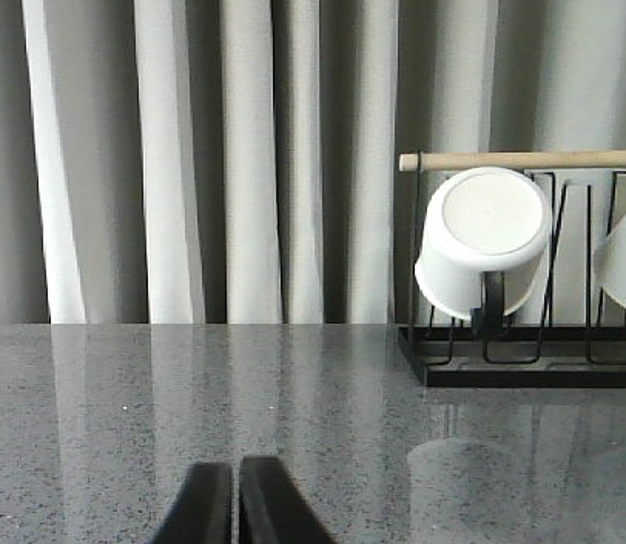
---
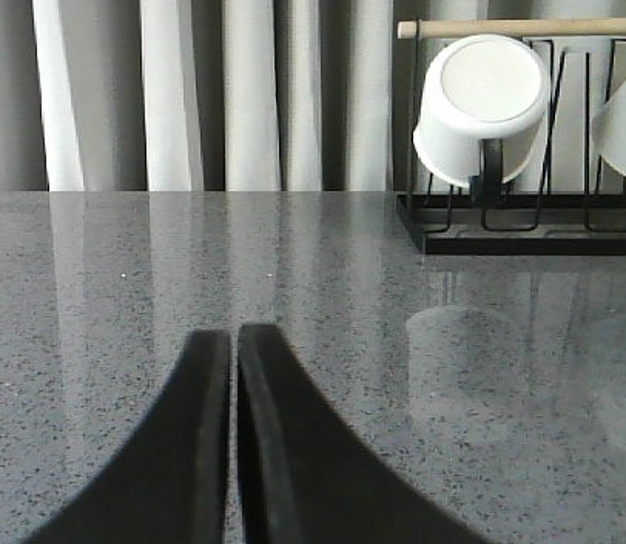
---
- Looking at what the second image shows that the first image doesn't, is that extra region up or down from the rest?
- Down
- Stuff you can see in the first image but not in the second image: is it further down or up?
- Up
